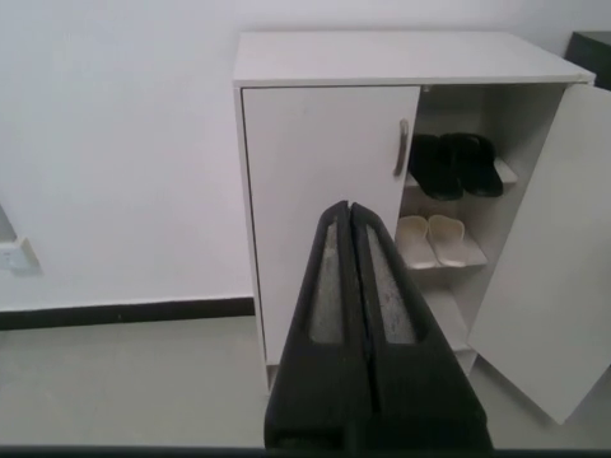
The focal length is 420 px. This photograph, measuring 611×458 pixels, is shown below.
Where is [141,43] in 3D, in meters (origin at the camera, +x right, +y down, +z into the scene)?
(-0.282, -0.321, 0.732)

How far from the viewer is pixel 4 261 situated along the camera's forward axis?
3.164ft

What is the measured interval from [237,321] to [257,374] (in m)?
0.170

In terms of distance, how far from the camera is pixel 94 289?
1063mm

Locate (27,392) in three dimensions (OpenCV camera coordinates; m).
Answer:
(-0.658, 0.388, 0.997)

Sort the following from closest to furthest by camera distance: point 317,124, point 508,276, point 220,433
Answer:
1. point 317,124
2. point 508,276
3. point 220,433

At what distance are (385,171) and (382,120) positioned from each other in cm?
8.0

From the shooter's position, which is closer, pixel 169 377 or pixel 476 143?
pixel 476 143

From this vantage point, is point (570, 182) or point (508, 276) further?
point (508, 276)

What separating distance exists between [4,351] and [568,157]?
1316 mm

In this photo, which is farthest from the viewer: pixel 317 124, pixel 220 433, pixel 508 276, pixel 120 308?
pixel 120 308

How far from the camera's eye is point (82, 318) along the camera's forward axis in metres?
1.106

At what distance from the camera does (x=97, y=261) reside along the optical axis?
1009 millimetres

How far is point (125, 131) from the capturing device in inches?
32.39

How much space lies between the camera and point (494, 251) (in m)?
0.822

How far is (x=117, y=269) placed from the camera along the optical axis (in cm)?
102.8

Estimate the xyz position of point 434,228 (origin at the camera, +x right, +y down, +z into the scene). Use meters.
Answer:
(0.283, -0.002, 0.906)

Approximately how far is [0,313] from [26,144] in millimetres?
518

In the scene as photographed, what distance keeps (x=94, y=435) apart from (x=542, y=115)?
1.081 m

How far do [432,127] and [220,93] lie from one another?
1.419ft

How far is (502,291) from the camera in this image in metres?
0.798

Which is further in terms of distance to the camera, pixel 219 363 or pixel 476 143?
pixel 219 363

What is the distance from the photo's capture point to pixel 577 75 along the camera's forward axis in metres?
0.552
